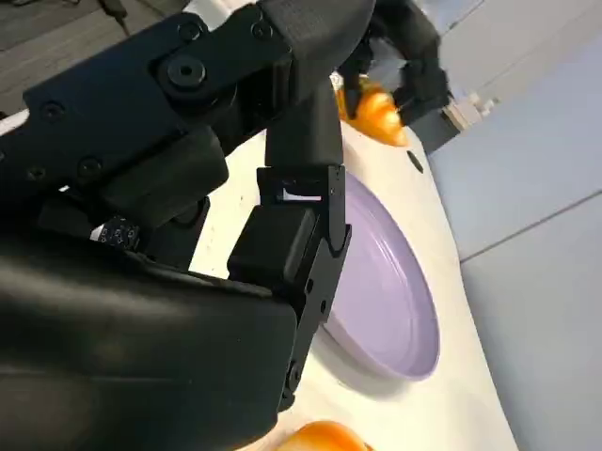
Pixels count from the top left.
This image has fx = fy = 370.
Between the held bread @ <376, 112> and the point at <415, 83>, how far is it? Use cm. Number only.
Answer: 4.7
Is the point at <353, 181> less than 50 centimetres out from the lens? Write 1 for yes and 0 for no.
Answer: 1
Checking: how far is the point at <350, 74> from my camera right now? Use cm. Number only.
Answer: 36.9
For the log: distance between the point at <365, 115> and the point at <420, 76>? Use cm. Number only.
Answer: 6.5
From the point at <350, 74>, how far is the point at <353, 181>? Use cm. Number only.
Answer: 10.8
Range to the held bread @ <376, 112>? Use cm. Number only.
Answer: 37.4
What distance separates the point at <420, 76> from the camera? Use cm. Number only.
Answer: 36.5
